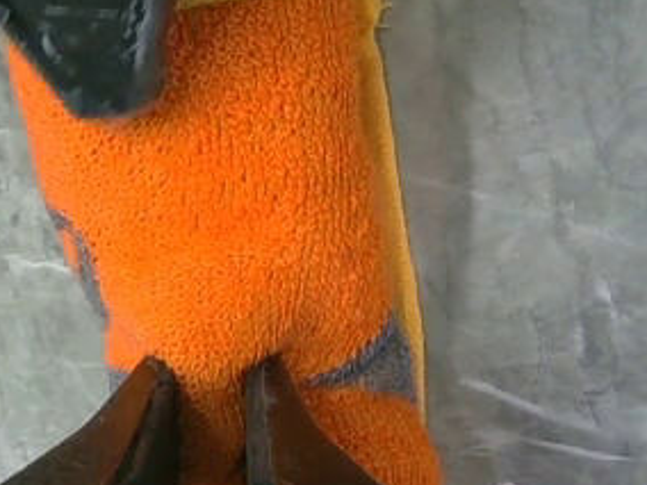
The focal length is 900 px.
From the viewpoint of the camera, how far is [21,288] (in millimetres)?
196

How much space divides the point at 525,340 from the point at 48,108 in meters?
0.09

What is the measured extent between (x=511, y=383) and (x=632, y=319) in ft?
0.08

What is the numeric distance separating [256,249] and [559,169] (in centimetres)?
5.8

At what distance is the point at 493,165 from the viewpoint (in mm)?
159

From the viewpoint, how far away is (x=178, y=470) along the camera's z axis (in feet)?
0.43

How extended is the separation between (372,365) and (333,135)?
0.130ft

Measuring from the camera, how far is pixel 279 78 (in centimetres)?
12.3

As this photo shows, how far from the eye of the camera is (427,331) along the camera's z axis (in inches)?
6.66

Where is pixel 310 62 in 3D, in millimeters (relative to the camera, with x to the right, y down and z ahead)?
(-2, -25, 125)

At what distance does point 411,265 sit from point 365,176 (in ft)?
0.11

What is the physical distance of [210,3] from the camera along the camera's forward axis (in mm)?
118

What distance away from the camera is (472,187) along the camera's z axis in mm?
161

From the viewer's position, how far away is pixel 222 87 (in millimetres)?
121

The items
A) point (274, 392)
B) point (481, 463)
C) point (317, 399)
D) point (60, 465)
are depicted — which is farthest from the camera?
point (481, 463)

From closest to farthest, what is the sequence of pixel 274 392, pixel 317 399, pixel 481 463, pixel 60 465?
pixel 60 465 → pixel 274 392 → pixel 317 399 → pixel 481 463

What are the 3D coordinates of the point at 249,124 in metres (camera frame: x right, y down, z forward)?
(-0.010, -0.016, 0.123)

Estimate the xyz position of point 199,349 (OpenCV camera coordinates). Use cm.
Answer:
(-1.8, 1.6, 12.9)

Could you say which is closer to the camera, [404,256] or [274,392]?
[274,392]

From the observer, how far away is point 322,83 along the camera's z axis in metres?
0.13

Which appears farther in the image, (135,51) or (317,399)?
(317,399)

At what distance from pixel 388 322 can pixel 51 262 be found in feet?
0.28
